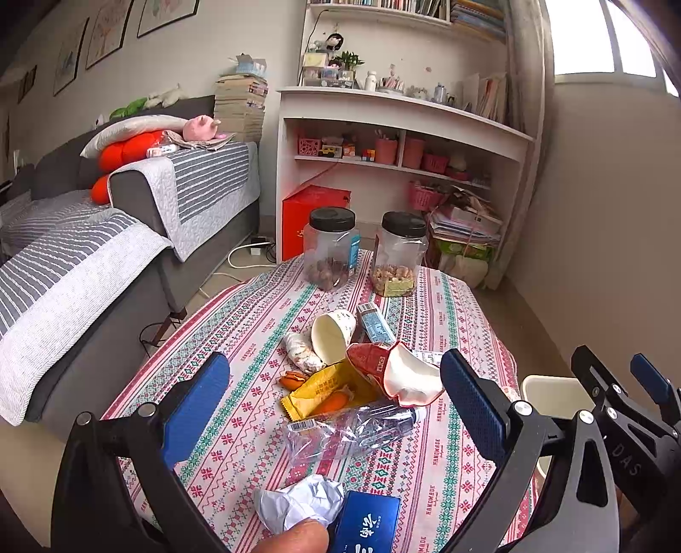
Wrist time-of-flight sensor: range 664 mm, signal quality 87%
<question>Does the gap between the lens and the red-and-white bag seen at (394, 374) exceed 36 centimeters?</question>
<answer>nope</answer>
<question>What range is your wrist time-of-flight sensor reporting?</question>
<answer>664 mm</answer>
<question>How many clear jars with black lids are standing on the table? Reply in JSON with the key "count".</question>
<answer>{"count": 2}</answer>
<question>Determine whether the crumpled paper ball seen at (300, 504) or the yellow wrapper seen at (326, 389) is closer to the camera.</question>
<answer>the crumpled paper ball</answer>
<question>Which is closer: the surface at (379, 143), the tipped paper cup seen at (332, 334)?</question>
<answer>the tipped paper cup seen at (332, 334)</answer>
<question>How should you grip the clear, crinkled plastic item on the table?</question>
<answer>Close the gripper gently on it, since the thin plastic can easily buckle or slip.</answer>
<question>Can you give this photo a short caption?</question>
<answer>A gripper's view of litter and two jars on a patterned tablecloth in a living room.</answer>
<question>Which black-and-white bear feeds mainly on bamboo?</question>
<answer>The giant panda</answer>
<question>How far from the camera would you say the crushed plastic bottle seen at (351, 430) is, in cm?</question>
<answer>27.1 centimeters</answer>
